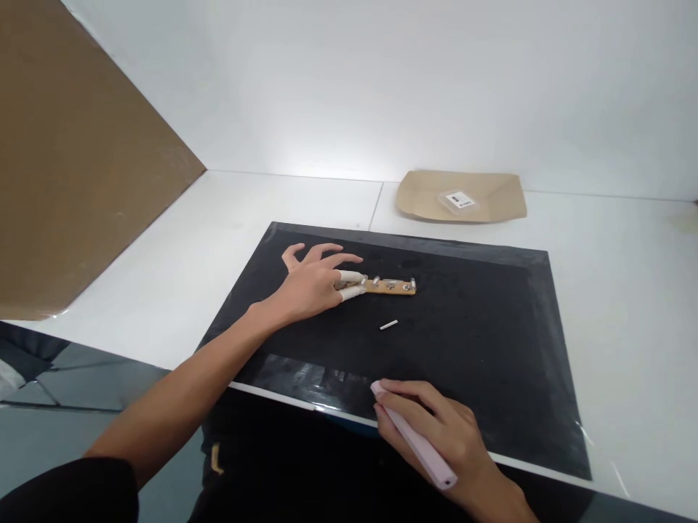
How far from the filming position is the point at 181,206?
1.451ft

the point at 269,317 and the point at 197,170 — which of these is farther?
the point at 197,170

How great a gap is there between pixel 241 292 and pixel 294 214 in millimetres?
205

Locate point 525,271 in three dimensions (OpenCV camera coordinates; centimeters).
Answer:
(24.9, 1.9, 34.9)

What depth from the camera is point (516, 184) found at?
0.390 meters

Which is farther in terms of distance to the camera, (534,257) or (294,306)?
(534,257)

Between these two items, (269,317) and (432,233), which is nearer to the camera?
(269,317)

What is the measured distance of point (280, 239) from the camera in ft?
1.301

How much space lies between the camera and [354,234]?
15.66 inches

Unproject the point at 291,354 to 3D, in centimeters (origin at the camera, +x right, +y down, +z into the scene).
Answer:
(-7.6, 15.9, 29.5)

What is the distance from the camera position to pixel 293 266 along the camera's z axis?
0.295 m

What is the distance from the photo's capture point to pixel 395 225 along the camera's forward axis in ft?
1.325

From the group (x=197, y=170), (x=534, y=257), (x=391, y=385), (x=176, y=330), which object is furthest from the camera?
(x=197, y=170)

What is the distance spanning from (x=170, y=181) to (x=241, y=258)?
0.908 feet

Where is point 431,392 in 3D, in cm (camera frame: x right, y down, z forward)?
(7.7, 16.6, 22.8)

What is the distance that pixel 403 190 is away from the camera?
412 mm

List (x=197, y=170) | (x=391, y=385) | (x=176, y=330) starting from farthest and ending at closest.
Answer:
(x=197, y=170) → (x=176, y=330) → (x=391, y=385)

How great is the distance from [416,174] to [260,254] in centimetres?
32.6

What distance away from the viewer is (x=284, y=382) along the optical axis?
0.911ft

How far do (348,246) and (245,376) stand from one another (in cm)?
28.1

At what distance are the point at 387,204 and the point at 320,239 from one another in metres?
0.150

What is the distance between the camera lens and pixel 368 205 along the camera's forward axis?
42.8 cm

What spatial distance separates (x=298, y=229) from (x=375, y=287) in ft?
0.639
